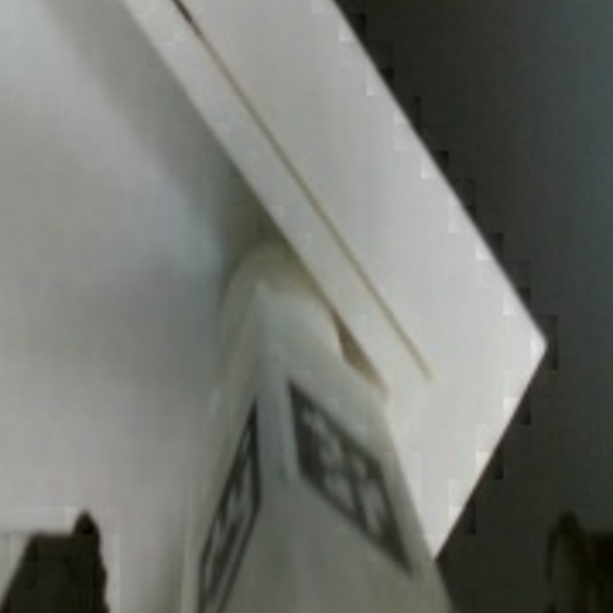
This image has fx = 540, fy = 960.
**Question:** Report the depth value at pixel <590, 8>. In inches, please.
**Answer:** That's 5.9 inches.

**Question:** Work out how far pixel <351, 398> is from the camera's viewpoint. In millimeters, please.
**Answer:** 106 millimeters from the camera.

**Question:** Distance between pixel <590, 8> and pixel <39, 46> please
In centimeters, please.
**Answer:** Roughly 14.6 centimeters in a straight line.

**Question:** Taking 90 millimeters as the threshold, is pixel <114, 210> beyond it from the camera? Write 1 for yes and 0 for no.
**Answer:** 1

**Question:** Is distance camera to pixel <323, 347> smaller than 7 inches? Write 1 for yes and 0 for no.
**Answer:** 1

